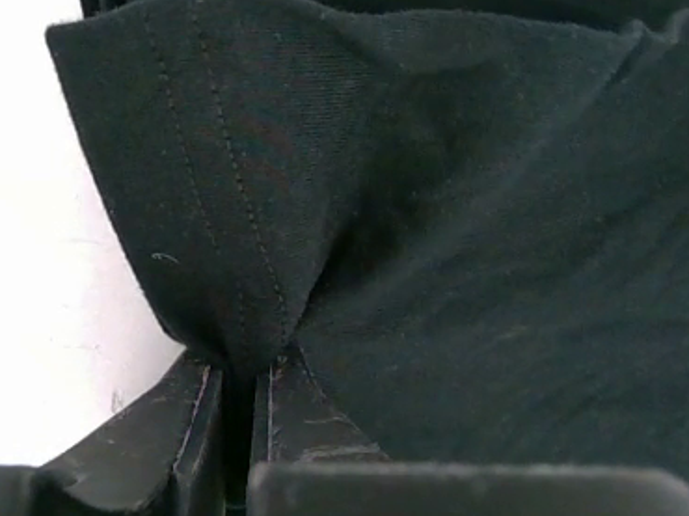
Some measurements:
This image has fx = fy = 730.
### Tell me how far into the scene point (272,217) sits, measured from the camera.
approximately 13.2 centimetres

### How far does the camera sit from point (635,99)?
approximately 20.8 centimetres

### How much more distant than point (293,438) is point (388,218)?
approximately 9.9 centimetres

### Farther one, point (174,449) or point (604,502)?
point (174,449)

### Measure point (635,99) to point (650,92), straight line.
approximately 0.5 centimetres

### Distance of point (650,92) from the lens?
approximately 20.9 centimetres

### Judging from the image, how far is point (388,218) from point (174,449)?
approximately 11.3 centimetres

